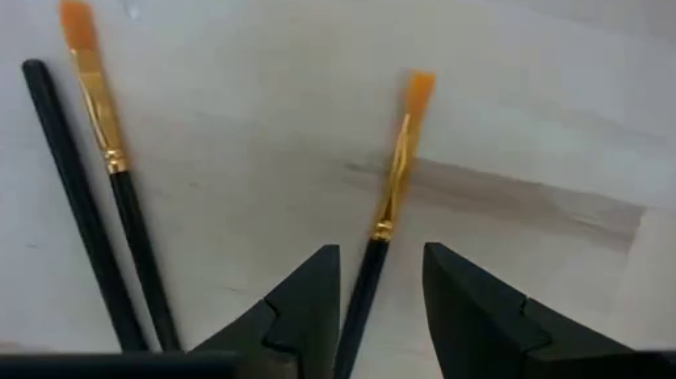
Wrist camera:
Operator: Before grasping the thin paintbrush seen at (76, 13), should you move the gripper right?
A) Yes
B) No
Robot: B
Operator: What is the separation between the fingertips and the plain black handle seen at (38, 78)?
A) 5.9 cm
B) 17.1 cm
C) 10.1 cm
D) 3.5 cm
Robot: C
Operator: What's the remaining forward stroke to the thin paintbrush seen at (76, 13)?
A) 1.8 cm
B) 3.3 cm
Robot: A
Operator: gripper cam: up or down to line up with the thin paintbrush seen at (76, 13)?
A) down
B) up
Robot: B
